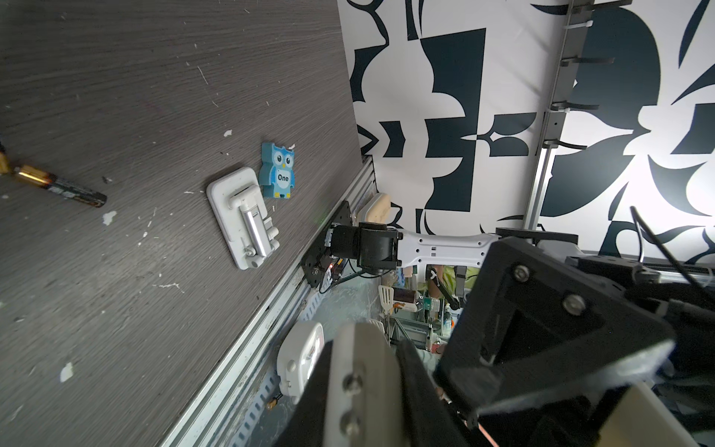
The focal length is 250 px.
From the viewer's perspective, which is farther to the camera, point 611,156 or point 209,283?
point 611,156

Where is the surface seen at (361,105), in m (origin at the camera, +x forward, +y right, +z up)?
(0.675, -0.013, 0.271)

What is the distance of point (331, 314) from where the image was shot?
55.7cm

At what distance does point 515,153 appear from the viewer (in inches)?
24.27

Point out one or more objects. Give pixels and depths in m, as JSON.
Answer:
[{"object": "silvery-white slotted stand", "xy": [243, 220], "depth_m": 0.302}]

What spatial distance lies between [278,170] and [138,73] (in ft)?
0.540

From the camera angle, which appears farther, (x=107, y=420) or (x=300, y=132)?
(x=300, y=132)

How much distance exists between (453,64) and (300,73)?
1.153ft

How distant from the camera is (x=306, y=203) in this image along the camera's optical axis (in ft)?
1.473

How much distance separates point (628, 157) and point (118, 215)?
0.853 meters

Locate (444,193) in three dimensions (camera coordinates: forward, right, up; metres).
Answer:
(0.735, 0.230, 0.056)

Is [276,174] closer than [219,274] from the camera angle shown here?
No

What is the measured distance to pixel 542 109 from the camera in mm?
552

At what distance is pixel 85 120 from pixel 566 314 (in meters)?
0.311

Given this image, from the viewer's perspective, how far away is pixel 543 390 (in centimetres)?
7.7

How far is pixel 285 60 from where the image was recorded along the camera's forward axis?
0.374m

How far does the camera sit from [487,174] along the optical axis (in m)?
0.667

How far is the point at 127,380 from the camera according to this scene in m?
0.214
